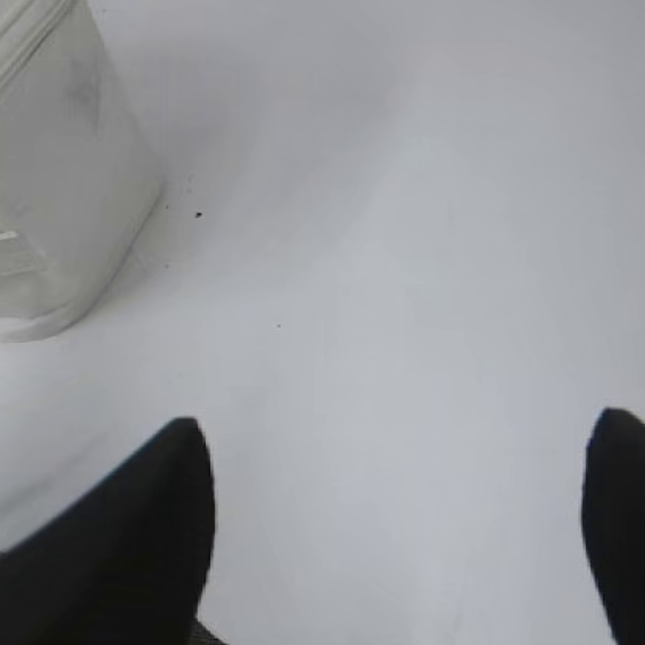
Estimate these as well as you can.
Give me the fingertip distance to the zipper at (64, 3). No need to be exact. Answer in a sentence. Measured from the fingertips, the zipper at (64, 3) is 29cm away.
